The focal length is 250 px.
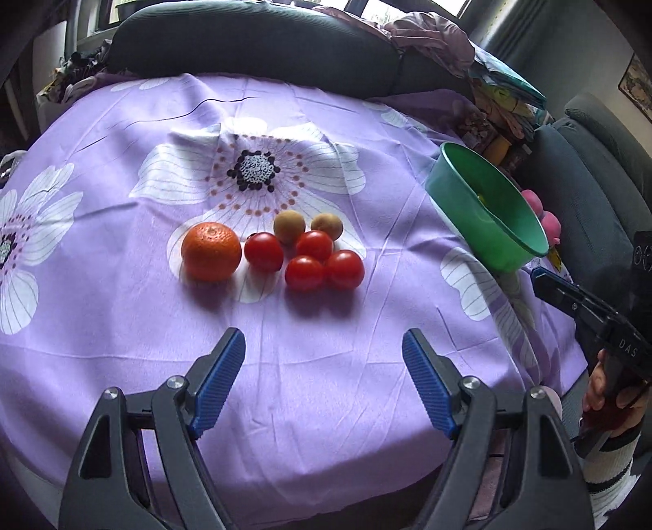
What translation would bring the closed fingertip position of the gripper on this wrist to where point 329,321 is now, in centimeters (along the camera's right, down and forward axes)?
(0.2, 0.4, 4.3)

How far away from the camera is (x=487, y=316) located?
0.615 ft

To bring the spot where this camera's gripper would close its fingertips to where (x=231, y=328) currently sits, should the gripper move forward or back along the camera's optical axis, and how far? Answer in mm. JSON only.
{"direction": "back", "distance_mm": 20}

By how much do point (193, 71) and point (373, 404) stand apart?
2.127 feet

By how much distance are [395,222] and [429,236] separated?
37 millimetres

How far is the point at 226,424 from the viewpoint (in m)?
0.10

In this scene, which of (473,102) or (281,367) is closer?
(281,367)

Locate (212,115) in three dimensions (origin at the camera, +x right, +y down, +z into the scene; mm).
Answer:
(-144, -189, 248)

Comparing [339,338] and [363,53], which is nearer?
[339,338]

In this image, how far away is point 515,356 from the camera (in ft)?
0.69

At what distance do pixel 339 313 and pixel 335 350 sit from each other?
0.03 metres

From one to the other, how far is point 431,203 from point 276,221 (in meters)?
0.17

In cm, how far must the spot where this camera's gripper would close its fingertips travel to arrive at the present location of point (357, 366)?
4.0

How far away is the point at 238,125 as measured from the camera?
0.24m

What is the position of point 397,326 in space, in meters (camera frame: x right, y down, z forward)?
(0.054, 0.046, 0.184)

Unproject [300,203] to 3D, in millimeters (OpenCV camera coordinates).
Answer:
(-25, -60, 228)

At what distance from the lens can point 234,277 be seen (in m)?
0.17

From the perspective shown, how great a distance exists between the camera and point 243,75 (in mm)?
396

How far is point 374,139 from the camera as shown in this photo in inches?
14.44

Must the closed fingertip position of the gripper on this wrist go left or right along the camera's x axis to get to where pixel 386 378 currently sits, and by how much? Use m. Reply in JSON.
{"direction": "right", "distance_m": 0.038}

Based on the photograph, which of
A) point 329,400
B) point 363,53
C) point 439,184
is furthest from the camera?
point 363,53

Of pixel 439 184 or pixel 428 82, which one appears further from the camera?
pixel 428 82

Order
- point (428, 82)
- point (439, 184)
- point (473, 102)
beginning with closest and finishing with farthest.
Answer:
point (439, 184) → point (428, 82) → point (473, 102)

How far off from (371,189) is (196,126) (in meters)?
0.23

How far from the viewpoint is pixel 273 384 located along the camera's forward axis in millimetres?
126

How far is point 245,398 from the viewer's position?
0.11 m

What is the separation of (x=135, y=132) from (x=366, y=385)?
1.132ft
